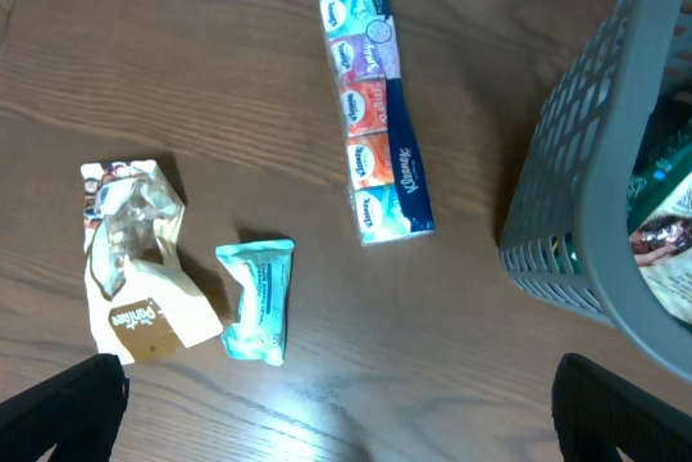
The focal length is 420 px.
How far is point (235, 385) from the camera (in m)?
0.450
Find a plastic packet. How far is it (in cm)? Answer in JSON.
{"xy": [153, 316], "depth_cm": 41.9}
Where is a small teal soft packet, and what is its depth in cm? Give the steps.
Position in the image: (255, 262)
Opposite edges: (244, 358), (255, 243)
Size in the image = √((255 - 244)² + (358 - 243)²) = 116 px
Real size ≈ 11.6 cm
Depth = focal length · real size / size in the image = 420 · 11.6 / 116 = 42.0 cm
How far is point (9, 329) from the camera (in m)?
0.477
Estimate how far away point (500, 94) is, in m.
0.470
